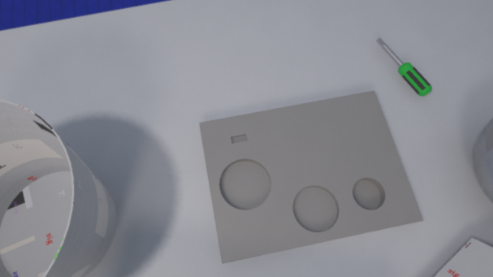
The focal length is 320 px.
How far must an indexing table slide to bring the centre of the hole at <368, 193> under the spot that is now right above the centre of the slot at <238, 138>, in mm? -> 134
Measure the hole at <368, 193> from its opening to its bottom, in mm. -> 11
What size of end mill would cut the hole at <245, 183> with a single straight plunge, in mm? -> 49
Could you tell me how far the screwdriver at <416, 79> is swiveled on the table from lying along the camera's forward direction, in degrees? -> 32
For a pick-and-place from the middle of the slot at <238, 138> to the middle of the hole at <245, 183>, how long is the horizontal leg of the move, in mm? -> 45
